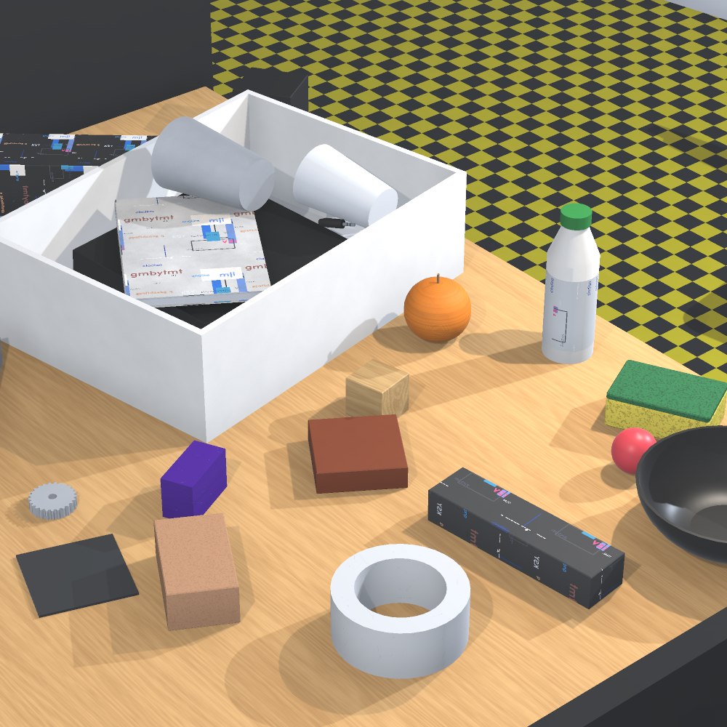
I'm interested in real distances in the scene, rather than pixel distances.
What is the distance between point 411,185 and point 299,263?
18.0 centimetres

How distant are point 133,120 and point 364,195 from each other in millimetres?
501

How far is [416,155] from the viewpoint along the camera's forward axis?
2.224 meters

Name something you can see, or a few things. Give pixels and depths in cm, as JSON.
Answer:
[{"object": "box", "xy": [196, 571], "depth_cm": 178.0}, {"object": "block", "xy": [193, 480], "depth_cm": 188.1}]

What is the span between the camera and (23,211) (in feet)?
6.972

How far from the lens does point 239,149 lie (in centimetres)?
217.5

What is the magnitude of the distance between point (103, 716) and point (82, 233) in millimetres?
666

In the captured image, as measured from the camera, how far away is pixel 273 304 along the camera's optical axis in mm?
2006

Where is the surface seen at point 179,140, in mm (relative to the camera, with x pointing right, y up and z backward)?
(-189, 228, -2190)

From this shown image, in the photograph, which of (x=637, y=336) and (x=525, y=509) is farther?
(x=637, y=336)

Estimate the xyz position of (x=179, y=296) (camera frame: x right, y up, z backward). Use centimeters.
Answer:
(-17.5, 6.4, -203.7)

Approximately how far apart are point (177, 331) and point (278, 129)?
45.0cm

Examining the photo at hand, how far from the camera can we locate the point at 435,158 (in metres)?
4.416

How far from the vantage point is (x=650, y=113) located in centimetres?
458.8

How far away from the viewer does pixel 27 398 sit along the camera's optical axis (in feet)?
6.764

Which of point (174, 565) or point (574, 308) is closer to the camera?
point (174, 565)

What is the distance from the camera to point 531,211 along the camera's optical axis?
422.9 cm

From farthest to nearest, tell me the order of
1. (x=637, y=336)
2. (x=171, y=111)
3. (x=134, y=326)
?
(x=637, y=336)
(x=171, y=111)
(x=134, y=326)
